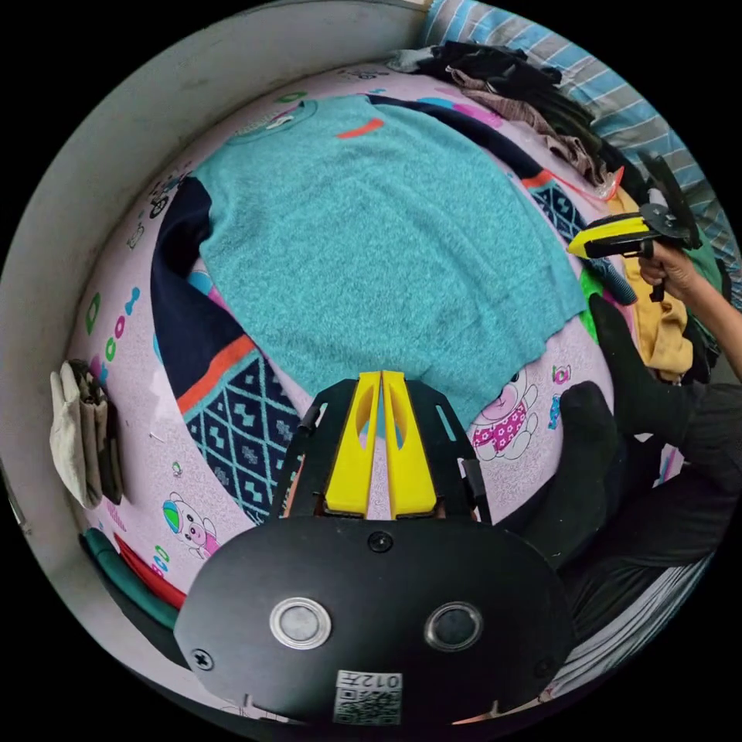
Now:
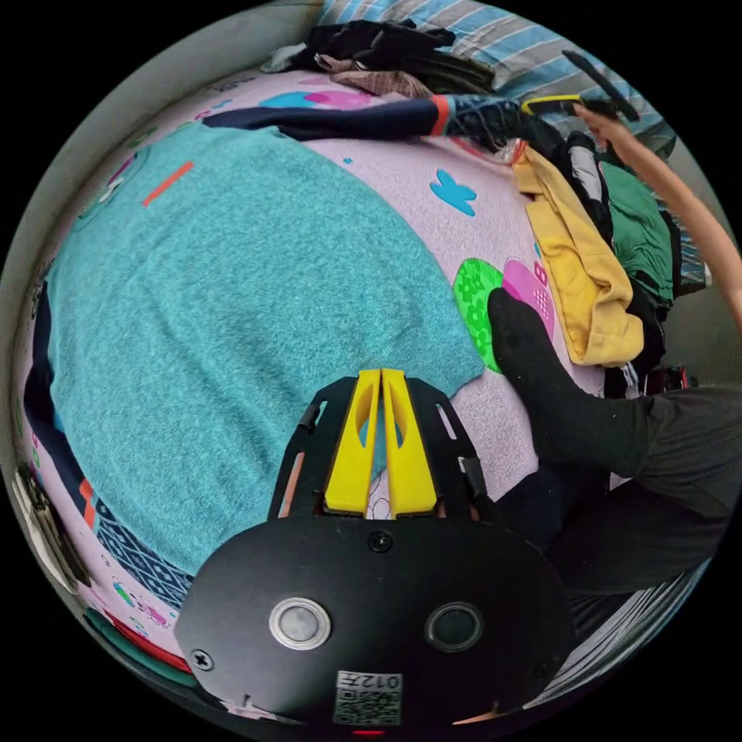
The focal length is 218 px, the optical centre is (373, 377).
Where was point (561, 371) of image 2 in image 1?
[640, 358]
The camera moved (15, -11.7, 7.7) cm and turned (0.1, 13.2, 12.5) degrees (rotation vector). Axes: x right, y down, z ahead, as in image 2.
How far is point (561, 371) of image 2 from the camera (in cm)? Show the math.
Match in image 1: (640, 358)
Lens distortion: too large to triangulate
Depth ≈ 21.2 cm
